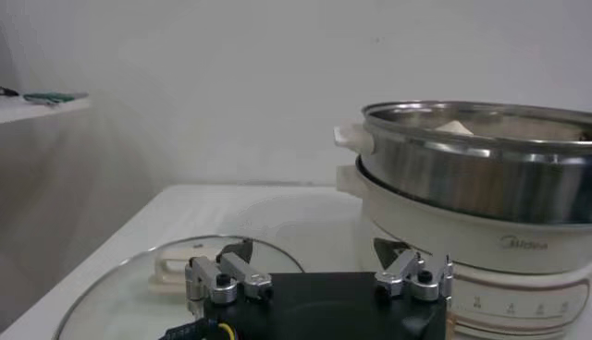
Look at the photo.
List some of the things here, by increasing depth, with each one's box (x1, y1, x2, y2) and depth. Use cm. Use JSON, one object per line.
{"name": "stainless steel steamer pot", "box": [356, 101, 592, 227], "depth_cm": 25.1}
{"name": "white electric cooker", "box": [335, 102, 592, 340], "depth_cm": 26.1}
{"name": "glass pot lid", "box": [54, 236, 303, 340], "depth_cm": 37.8}
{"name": "white food piece", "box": [436, 120, 474, 135], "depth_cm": 43.3}
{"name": "green object", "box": [23, 92, 88, 106], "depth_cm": 49.8}

